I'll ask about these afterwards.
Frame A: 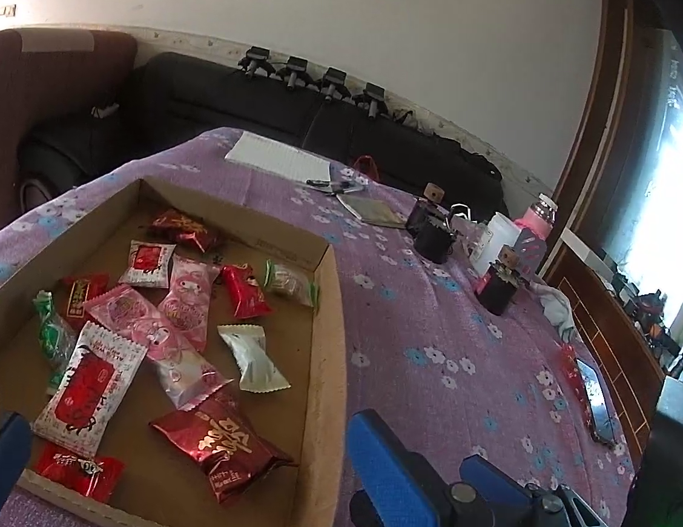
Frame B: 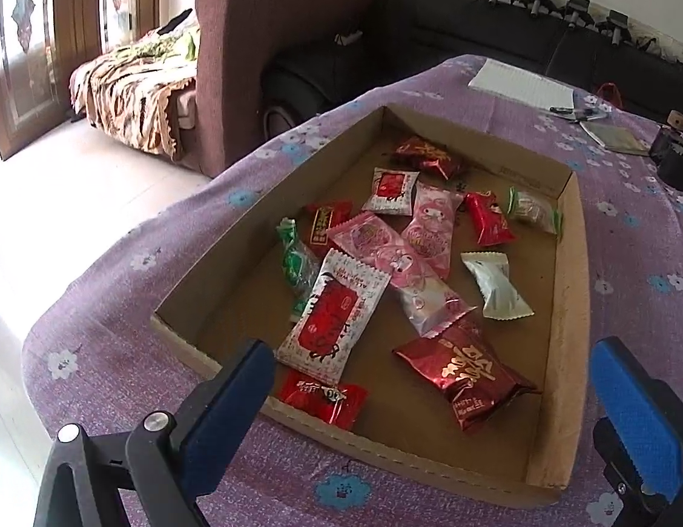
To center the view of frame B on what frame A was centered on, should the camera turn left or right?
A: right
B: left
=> A
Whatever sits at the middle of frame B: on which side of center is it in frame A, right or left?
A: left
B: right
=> A
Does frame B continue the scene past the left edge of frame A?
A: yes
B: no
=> A
